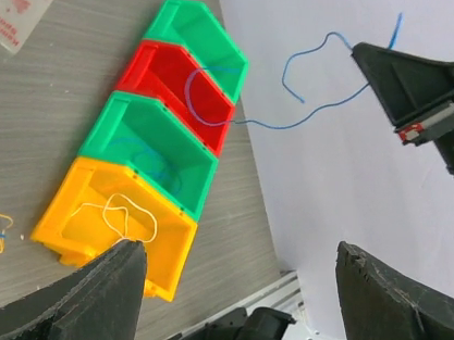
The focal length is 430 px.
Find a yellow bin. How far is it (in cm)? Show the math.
Location: (72, 228)
Edge pixels: (54, 198), (188, 252)
Apparent size = √((188 - 54)² + (252 - 198)²) = 144 px
True size ≈ 18.3 cm
Depth = focal length · true size / apparent size = 430 · 18.3 / 144 = 54.6 cm
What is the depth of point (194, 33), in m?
0.767
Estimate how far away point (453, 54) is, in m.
0.719
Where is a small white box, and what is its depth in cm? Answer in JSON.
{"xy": [7, 3], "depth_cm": 49.4}
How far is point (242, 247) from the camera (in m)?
0.821
